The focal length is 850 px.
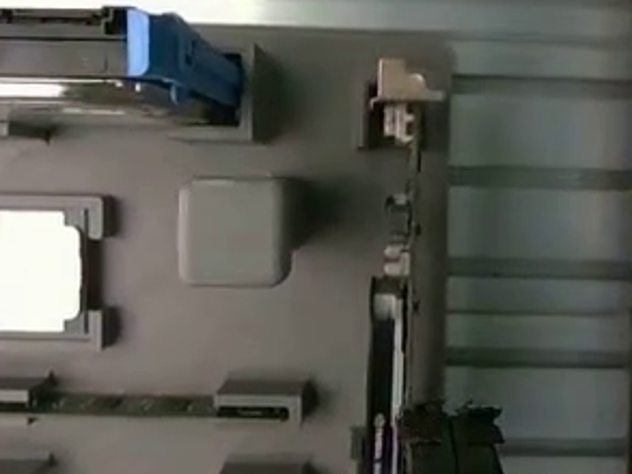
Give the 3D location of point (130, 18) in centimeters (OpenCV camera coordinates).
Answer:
(-4.5, -5.3, 20.8)

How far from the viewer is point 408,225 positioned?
0.291 metres

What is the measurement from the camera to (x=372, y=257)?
368 millimetres

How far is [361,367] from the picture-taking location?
37.2 cm

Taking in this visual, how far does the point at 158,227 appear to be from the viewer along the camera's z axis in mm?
373

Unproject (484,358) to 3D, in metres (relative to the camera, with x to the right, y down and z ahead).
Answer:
(0.074, 0.054, 0.372)

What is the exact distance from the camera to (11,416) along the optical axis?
0.355m

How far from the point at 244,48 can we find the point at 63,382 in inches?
6.54

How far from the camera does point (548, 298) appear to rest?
0.367 meters

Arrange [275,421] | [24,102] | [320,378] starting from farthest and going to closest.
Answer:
[320,378] → [275,421] → [24,102]

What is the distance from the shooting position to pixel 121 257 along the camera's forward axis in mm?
375

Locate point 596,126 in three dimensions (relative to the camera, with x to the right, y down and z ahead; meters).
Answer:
(0.122, -0.048, 0.358)

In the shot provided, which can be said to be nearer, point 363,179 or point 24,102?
point 24,102

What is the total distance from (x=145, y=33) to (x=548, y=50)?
0.209 metres

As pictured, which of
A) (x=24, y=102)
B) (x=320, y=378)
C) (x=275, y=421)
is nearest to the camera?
(x=24, y=102)

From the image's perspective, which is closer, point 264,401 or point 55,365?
point 264,401

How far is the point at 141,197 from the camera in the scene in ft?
1.222

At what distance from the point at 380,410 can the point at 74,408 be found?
0.446 ft

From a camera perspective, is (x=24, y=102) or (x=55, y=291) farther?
(x=55, y=291)

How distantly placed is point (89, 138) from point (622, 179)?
0.230m

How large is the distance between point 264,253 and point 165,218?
0.154m

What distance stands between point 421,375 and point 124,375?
12.8 cm

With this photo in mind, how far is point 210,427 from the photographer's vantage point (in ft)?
1.237
